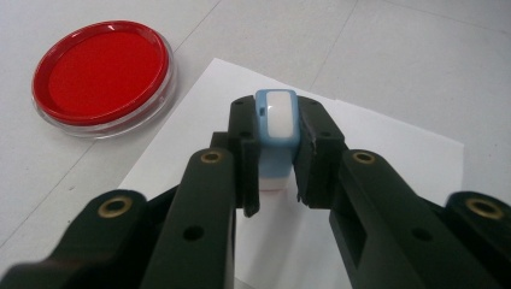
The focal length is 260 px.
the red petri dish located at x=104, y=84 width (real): 7.5 centimetres
